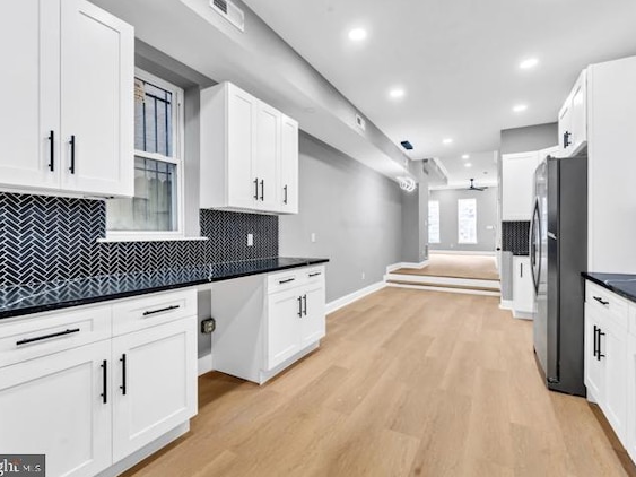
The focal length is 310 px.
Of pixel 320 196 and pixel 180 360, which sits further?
pixel 320 196

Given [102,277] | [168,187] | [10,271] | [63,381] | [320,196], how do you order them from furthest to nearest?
[320,196], [168,187], [102,277], [10,271], [63,381]

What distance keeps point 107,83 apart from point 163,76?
907mm

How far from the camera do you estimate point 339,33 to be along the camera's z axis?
104 inches

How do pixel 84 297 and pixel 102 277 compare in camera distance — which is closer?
pixel 84 297

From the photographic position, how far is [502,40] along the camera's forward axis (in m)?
2.68

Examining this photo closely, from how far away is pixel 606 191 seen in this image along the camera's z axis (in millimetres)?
2129

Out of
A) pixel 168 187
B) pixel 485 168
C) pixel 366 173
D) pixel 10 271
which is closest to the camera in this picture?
pixel 10 271

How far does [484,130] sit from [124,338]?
5.52 meters

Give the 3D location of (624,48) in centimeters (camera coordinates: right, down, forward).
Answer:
(283, -176, 276)

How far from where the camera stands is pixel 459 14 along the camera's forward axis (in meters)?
2.38

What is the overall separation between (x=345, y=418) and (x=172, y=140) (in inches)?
102

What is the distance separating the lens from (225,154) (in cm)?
254

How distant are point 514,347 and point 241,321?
289cm

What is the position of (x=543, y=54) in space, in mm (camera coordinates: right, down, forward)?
(2166, -1754, 2892)

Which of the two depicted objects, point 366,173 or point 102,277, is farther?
point 366,173

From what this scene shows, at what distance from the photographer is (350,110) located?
4.00 m

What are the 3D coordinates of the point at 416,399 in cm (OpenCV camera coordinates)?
(74, 120, 229)

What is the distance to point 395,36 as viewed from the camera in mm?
2672

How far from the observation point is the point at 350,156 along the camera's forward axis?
5391 millimetres

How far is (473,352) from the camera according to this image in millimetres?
3179

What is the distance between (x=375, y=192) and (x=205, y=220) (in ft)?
14.7

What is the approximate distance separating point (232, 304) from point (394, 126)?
3.76 meters
